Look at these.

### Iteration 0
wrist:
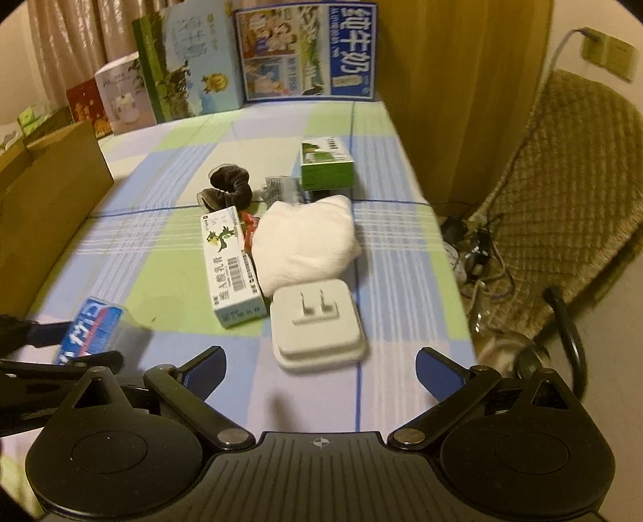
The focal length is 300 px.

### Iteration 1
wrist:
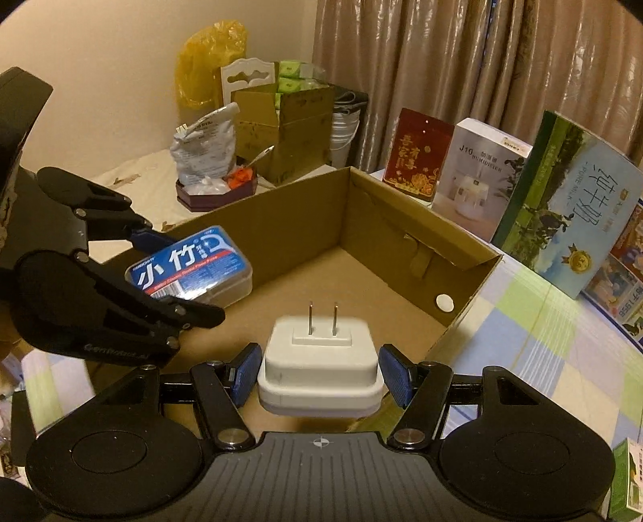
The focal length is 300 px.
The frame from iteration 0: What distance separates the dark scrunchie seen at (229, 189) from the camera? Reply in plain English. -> The dark scrunchie seen at (229, 189) lies at roughly 321 mm from the camera.
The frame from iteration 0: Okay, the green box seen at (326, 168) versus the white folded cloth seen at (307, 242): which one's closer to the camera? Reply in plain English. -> Depth-wise, of the green box seen at (326, 168) and the white folded cloth seen at (307, 242), the nearer is the white folded cloth.
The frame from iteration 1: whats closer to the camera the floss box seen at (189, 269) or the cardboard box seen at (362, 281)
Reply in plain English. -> Weighing the floss box seen at (189, 269) against the cardboard box seen at (362, 281) for camera distance, the nearer is the floss box.
